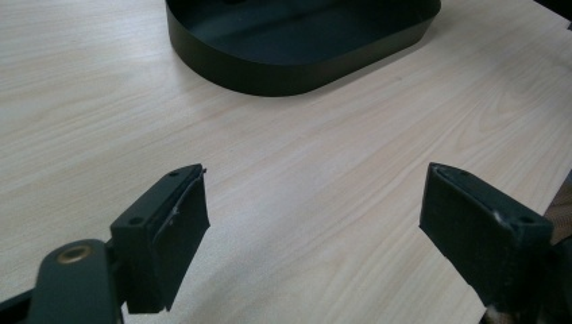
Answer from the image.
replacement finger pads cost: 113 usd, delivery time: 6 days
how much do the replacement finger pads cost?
the replacement finger pads cost 113 usd.
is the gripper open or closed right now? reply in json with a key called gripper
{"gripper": "open"}
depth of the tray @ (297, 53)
It's about 0.253 m away.
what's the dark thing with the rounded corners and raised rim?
a dark tray
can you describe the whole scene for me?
the camera looks down at a pale wood-grain tabletop, with two dark gripper fingers spread apart in the foreground. a dark tray with rounded corners and a raised rim sits at the top, partly cut off by the edge of the photo. the stretch of table between the fingers is bare.
